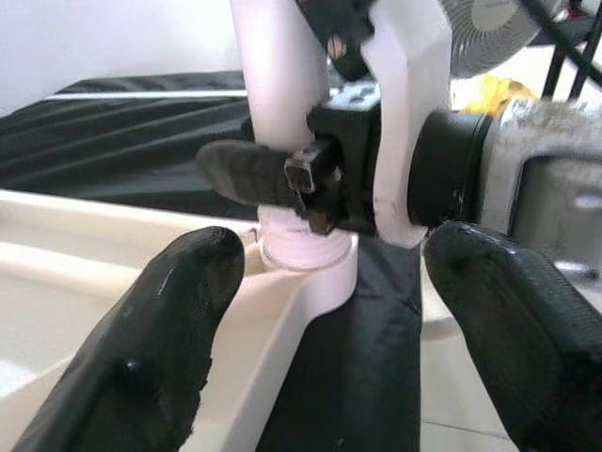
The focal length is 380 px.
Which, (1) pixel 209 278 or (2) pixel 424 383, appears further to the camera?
(2) pixel 424 383

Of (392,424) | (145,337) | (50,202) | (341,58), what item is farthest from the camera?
(50,202)

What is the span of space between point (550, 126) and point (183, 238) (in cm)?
10.3

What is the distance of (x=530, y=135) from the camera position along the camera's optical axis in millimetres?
107

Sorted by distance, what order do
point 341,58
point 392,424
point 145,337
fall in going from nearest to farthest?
point 145,337, point 341,58, point 392,424

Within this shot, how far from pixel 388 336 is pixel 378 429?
0.06m

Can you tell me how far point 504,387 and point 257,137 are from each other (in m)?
0.15

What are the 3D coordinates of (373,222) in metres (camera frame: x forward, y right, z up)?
(0.159, 0.029, 0.001)

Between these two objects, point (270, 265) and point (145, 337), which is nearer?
point (145, 337)

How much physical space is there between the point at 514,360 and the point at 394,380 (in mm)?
145

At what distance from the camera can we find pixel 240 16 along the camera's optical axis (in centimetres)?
17.0

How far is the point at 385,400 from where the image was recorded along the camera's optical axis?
0.19 metres

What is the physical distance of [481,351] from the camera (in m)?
0.08

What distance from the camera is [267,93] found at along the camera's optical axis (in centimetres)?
17.4

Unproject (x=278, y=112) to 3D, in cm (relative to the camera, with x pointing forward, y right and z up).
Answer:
(17.4, -1.2, 5.2)

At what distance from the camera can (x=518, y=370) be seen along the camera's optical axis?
0.07 meters

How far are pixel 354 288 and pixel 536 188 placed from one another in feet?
0.51

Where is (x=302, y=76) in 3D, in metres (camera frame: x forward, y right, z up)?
(0.166, -0.001, 0.065)

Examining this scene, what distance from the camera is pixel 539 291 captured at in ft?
0.21

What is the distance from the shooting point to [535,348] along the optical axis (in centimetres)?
6.3

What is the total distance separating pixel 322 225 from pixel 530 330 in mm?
112

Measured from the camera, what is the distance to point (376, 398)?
19.2 cm
